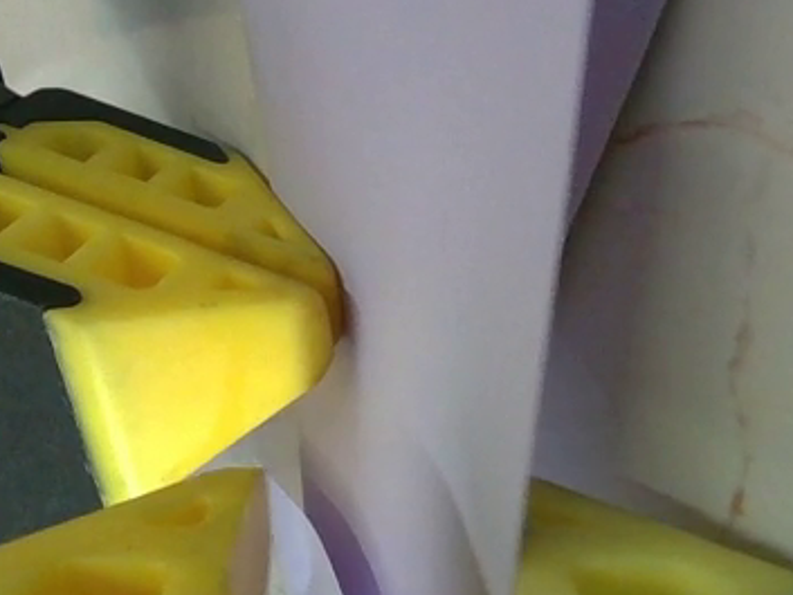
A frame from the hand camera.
In the gripper frame, the vertical correction needed to align with the paper seen at 423,14 is 1.8 in up.
In the gripper's forward direction, the gap from the tips to the paper seen at 423,14 measures 1.0 in.
The off-center distance of the paper seen at 423,14 from the gripper centerline is 0.2 in to the right.
